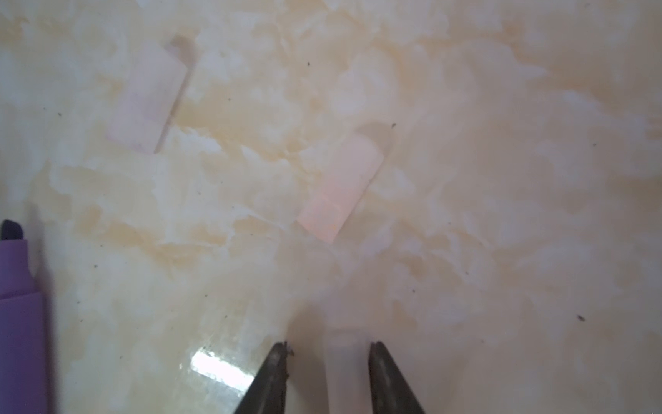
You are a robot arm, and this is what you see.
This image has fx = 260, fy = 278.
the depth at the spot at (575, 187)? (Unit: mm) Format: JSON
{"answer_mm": 100}
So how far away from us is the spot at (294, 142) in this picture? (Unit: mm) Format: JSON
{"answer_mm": 102}
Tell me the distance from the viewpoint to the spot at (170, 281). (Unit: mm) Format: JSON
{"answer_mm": 101}
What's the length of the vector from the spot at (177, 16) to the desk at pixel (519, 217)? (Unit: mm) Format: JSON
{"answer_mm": 155}
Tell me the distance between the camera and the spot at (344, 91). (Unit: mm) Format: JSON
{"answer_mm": 103}
